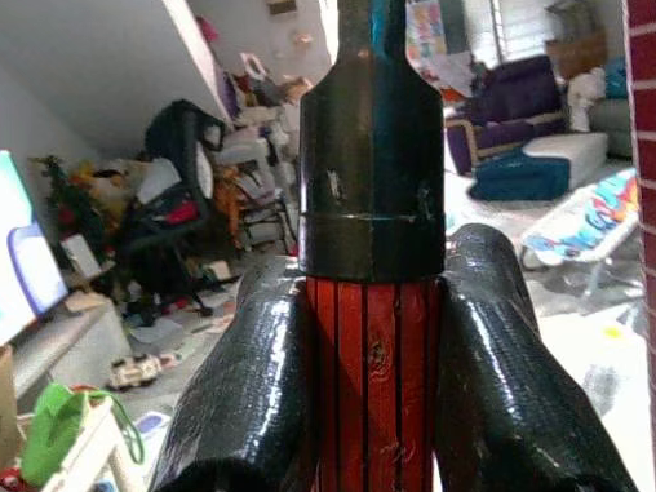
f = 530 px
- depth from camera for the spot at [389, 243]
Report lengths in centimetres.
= 7.3
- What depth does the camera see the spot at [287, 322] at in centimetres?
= 7.2
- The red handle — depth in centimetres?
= 7.7
